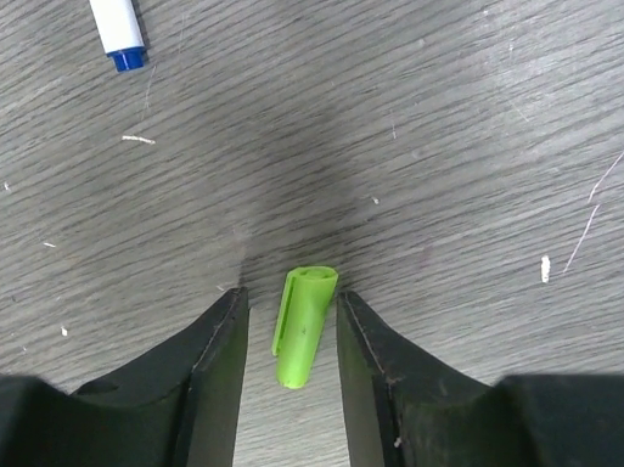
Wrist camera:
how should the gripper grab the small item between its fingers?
Gently, across its narrow sides

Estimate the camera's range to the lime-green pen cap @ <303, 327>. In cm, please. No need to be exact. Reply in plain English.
Maybe 14 centimetres.

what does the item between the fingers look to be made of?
It looks like it's made of plastic.

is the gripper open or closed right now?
Open

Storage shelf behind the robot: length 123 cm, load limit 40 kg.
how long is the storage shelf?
The storage shelf is 123 cm long.

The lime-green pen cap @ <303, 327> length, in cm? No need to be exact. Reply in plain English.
4 centimetres end to end.

